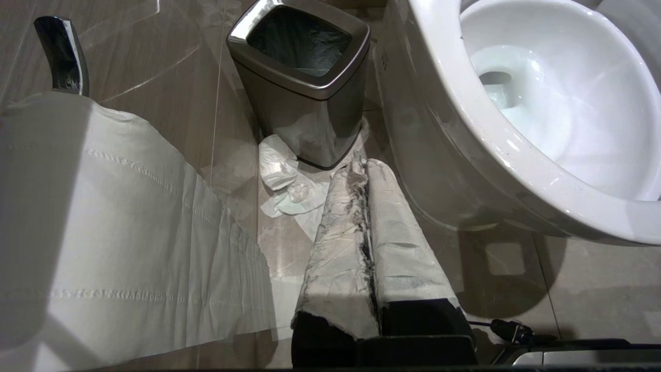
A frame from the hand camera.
Prompt: dist the surface at (429, 190) to the surface at (303, 238) (centimeters)? Roughly is fine.
Response: 31 centimetres

Prompt: Distance between the surface at (598, 320) and the surface at (437, 199) please
In centimeters, please. Roughly is fine.
Response: 38 centimetres

Prompt: In this picture, how far from the camera is the surface at (303, 238) (centimeters)? Roughly is fine.
Response: 80 centimetres

